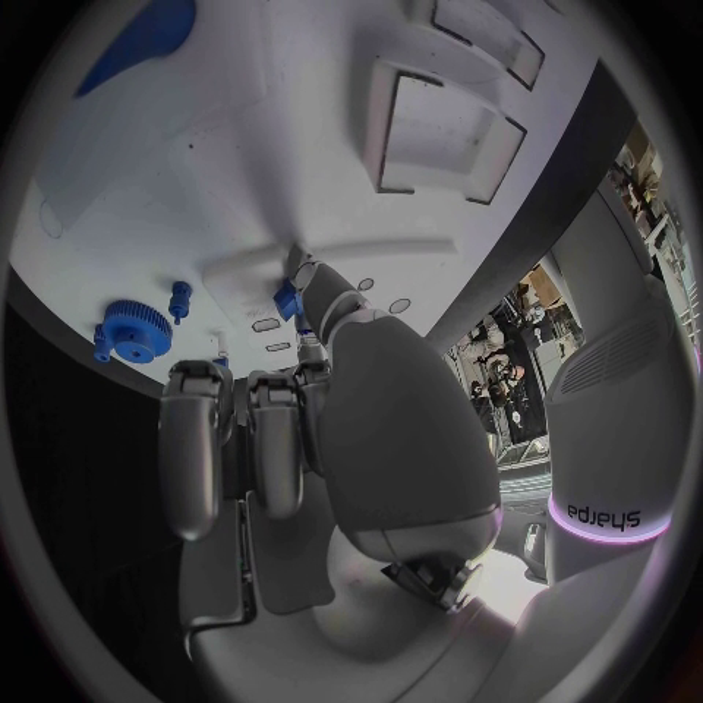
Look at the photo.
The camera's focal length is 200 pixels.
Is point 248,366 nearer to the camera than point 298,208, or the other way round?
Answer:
point 298,208
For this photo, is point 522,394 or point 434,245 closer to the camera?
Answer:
point 434,245
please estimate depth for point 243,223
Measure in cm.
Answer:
8.7 centimetres
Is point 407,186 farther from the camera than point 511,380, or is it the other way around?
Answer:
point 511,380
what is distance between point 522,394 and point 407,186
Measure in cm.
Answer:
272.3 centimetres
